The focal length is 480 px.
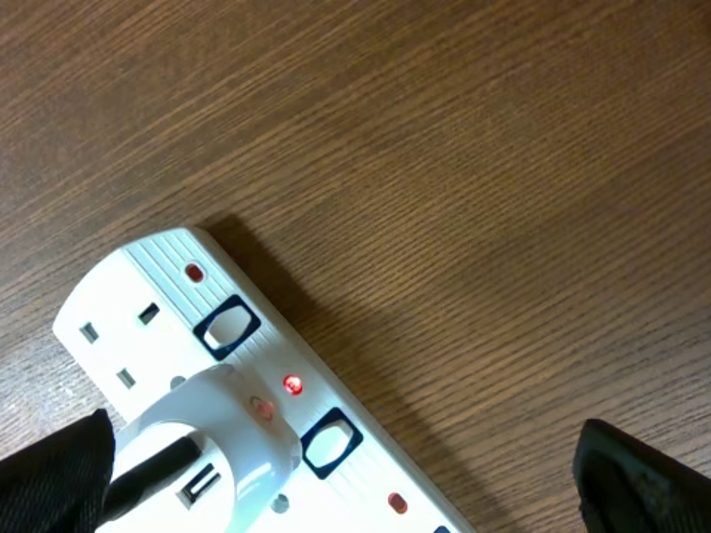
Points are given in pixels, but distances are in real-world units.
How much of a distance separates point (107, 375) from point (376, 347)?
10.0cm

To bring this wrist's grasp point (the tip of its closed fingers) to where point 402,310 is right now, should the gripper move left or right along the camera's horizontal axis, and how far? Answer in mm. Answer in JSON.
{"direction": "right", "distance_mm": 20}

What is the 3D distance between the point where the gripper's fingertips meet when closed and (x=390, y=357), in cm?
9.1

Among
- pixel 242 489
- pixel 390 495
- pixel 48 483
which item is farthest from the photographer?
pixel 390 495

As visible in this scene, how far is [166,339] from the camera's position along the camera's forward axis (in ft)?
0.556

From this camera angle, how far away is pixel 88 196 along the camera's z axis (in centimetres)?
20.2

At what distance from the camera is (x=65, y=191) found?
0.667ft

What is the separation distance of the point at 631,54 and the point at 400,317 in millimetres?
125

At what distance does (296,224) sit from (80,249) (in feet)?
0.316

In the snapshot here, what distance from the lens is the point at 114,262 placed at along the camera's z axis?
0.172m

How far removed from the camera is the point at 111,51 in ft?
0.654

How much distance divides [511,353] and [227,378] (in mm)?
102

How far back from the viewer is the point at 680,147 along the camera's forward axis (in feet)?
0.555

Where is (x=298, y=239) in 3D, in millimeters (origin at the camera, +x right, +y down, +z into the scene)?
(-22, -11, 189)

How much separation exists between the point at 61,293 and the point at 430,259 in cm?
15.8

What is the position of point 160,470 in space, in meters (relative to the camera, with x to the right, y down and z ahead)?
(-0.049, 0.051, 0.120)

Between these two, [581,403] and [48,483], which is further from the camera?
[581,403]

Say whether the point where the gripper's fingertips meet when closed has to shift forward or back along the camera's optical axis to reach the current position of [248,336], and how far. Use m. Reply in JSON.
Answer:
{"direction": "forward", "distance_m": 0.076}

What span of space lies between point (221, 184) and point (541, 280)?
0.129 m

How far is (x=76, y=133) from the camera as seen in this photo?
0.664 ft

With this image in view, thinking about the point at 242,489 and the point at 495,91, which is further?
the point at 495,91

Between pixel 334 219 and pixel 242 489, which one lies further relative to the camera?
pixel 334 219

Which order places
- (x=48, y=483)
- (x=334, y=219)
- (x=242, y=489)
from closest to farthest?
(x=48, y=483)
(x=242, y=489)
(x=334, y=219)

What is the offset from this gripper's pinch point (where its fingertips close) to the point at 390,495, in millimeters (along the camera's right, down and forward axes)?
(14, 44, 70)

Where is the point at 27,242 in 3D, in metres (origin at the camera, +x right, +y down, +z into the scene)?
(-0.144, -0.011, 0.206)

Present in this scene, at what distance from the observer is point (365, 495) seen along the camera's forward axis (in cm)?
16.3

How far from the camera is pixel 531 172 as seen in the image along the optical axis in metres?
0.176
